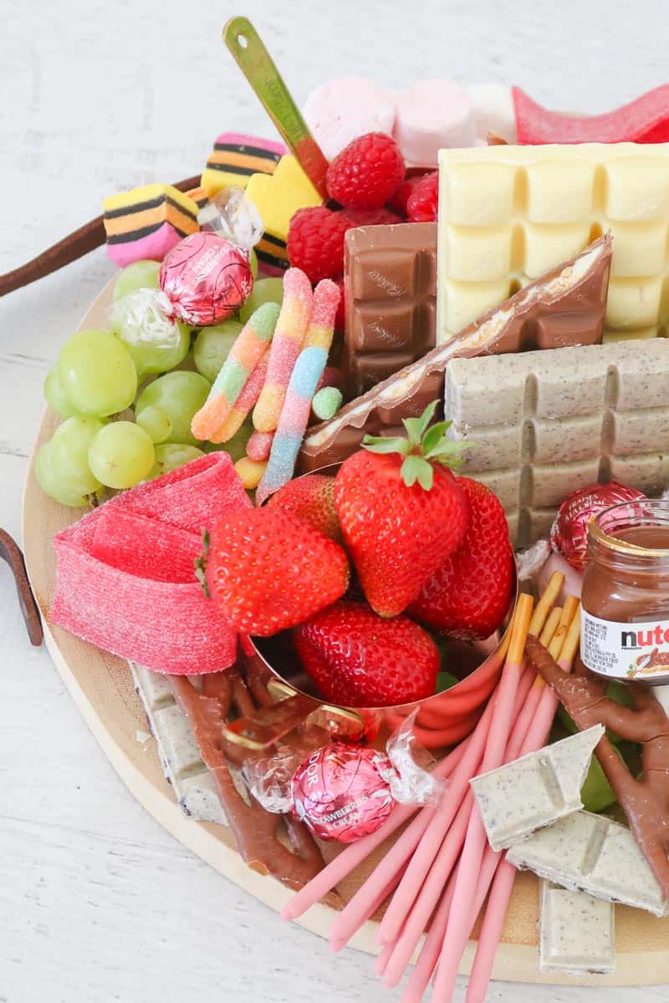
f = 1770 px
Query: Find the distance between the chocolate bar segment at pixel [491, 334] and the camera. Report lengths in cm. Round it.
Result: 52 cm
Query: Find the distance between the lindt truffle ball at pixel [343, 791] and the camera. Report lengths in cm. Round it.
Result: 45 cm
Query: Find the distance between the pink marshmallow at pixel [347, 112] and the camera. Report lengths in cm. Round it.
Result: 61 cm
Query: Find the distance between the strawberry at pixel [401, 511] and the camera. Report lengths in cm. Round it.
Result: 46 cm
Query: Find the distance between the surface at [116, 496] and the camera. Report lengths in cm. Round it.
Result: 54 cm
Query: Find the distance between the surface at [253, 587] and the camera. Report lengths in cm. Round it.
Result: 46 cm
